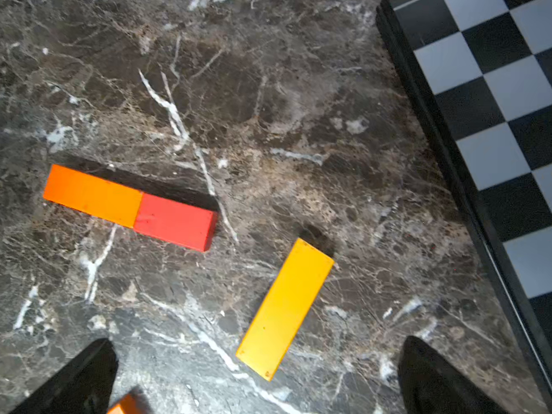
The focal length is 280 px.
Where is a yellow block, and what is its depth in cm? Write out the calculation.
Pixel: (283, 307)
Edges: (252, 368), (316, 249)
Apparent size = √((316 − 252)² + (368 − 249)²) = 135 px
Real size ≈ 9.0 cm
Depth = focal length × real size ÷ apparent size = 280 × 9.0 ÷ 135 = 18.7 cm
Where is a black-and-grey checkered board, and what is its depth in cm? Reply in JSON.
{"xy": [550, 106], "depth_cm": 17.5}
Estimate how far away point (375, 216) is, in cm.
21.2
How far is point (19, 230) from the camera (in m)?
0.256
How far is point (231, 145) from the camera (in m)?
0.235
